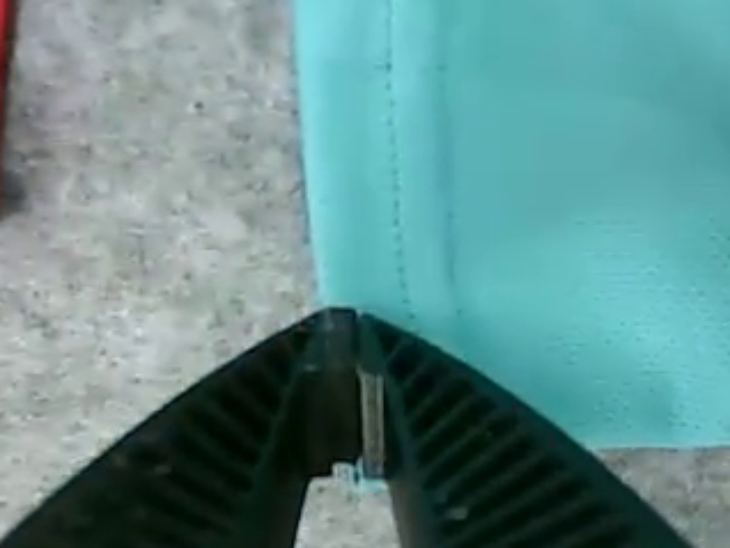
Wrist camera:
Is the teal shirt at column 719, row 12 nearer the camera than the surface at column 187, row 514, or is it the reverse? surface at column 187, row 514
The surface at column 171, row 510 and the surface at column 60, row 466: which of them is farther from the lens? surface at column 60, row 466
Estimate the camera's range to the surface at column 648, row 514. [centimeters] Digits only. 9.5
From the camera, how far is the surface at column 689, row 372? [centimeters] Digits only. 14.7
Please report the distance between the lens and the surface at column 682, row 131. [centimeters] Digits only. 13.8
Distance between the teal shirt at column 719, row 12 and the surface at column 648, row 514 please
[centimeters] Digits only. 6.8
